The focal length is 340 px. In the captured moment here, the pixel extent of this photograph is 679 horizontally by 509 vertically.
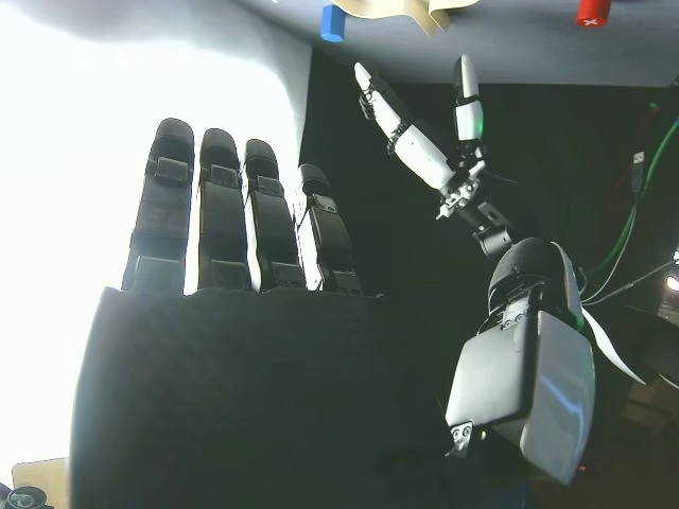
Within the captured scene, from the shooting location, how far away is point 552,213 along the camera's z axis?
70.9 centimetres

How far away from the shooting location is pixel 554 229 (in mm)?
706
